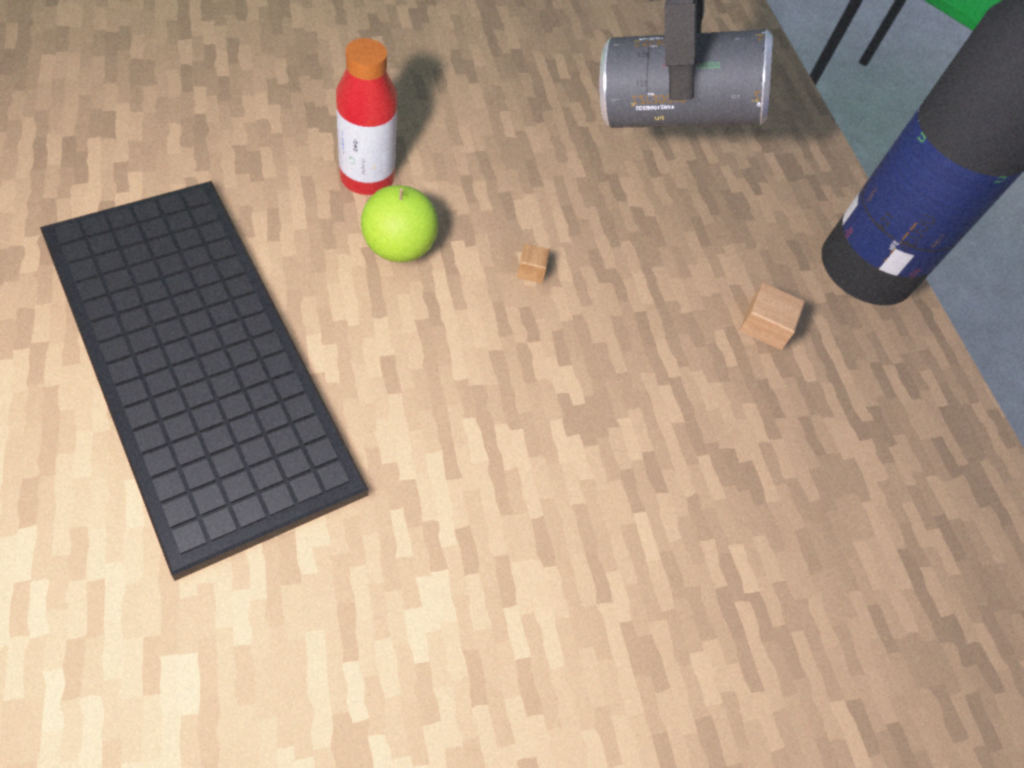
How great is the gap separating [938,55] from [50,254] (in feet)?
8.62

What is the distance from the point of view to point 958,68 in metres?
0.56

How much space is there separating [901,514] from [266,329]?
1.596ft

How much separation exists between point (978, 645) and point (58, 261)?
0.71 metres

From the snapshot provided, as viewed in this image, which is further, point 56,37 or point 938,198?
point 56,37

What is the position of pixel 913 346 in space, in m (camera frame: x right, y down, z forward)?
(0.340, -0.032, 0.699)

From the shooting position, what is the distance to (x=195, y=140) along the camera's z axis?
702 millimetres

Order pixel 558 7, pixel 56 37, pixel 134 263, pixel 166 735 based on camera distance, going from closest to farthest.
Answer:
pixel 166 735 < pixel 134 263 < pixel 56 37 < pixel 558 7

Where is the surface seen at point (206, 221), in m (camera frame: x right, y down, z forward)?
(-0.236, -0.126, 0.638)

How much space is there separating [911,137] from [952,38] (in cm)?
236.0

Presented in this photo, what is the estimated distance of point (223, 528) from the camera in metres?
0.52

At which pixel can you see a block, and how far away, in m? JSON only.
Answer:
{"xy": [772, 316], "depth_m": 0.658}

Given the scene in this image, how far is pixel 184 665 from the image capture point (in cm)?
48.8

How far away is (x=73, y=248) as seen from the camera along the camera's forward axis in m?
0.61

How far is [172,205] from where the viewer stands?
641 millimetres

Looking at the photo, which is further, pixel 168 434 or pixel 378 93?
pixel 378 93

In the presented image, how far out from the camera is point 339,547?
1.766 ft

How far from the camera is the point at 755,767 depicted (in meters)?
0.51
